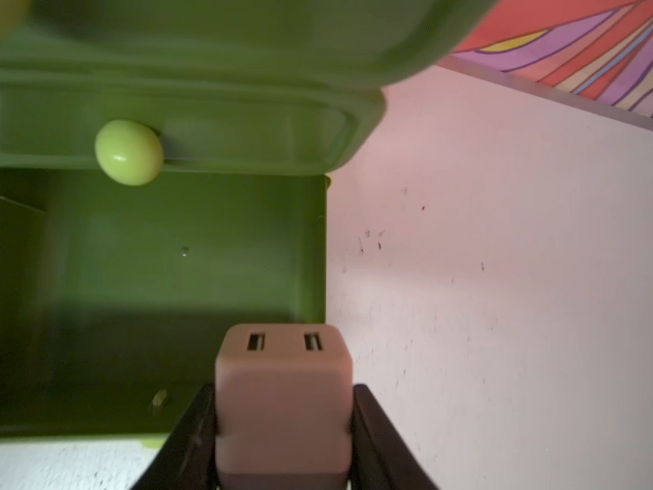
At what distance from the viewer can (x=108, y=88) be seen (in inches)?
2.86

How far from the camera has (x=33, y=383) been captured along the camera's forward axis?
155 millimetres

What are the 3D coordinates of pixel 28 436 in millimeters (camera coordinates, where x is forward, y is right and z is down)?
(116, -145, 87)

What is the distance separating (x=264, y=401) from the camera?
7.3cm

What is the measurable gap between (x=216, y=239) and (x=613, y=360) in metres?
0.368

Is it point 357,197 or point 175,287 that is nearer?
point 175,287

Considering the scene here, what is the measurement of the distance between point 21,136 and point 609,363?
0.442 m

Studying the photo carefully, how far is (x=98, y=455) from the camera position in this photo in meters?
0.167

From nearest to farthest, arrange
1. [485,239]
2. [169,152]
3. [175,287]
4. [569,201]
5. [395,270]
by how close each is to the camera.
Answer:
[169,152] → [175,287] → [395,270] → [485,239] → [569,201]

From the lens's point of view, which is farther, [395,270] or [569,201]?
[569,201]

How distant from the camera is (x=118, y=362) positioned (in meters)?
0.174

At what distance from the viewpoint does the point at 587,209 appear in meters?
0.311

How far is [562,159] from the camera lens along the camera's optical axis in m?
0.315

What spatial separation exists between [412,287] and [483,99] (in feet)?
0.662

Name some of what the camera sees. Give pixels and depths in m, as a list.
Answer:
- pale pink rounded-square plug (279, 364): 0.074 m

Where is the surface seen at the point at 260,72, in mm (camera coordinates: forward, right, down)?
(71, -18, -42)

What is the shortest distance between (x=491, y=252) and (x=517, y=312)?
0.054 meters

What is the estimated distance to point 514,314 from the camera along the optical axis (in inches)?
10.51
